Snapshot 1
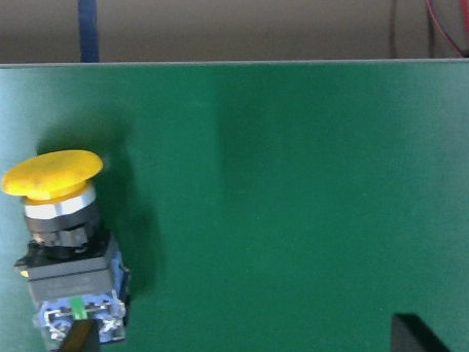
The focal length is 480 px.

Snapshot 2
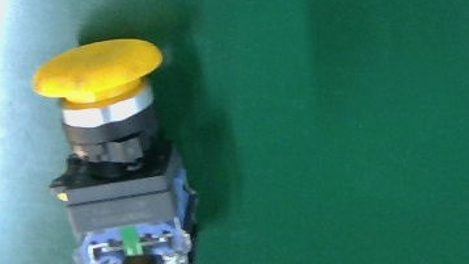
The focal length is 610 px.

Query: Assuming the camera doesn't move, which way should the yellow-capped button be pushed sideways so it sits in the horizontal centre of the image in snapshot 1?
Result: right
